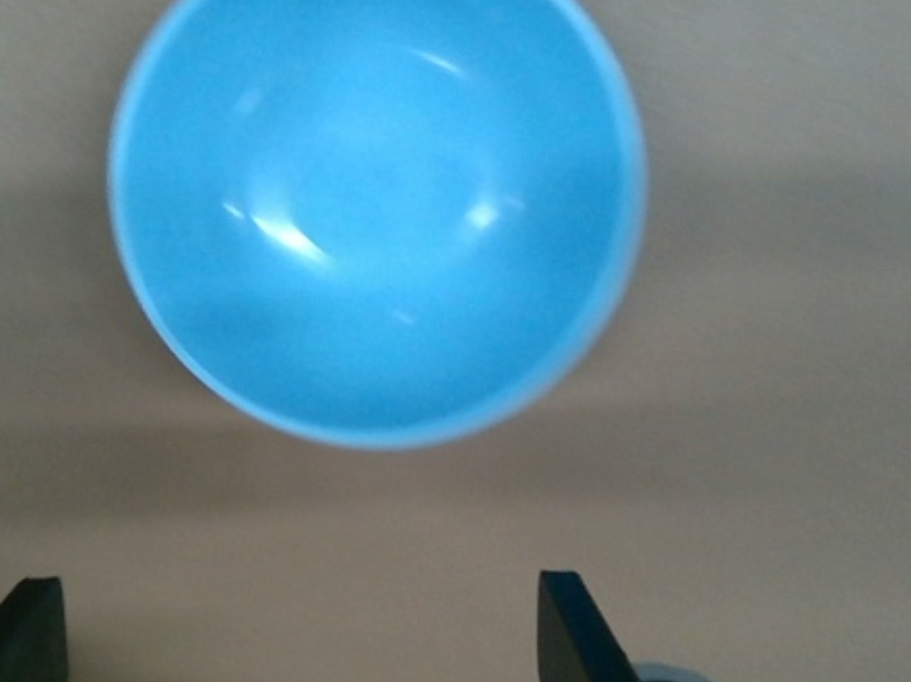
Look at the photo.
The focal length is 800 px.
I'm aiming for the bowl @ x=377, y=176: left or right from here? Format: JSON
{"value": "right"}
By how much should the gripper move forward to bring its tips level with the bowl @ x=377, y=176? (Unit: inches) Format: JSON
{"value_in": 3.8}
